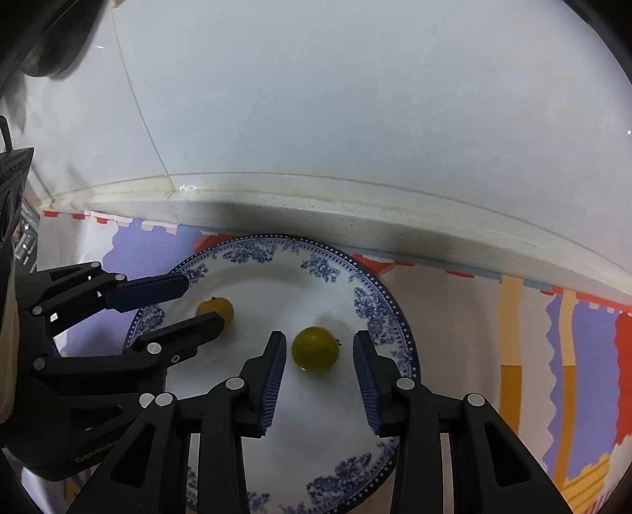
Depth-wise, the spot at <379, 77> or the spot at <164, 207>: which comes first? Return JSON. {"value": "spot at <379, 77>"}
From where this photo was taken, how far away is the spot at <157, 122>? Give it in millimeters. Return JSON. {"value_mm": 137}
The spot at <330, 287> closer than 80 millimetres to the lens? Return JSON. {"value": false}
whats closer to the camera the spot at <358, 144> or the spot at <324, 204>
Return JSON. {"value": "spot at <358, 144>"}
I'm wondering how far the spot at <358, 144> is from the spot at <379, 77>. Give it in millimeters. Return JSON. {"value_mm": 46}
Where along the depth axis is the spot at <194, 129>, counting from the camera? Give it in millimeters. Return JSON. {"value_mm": 142}
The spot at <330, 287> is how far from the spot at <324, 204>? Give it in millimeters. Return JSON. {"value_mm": 60}
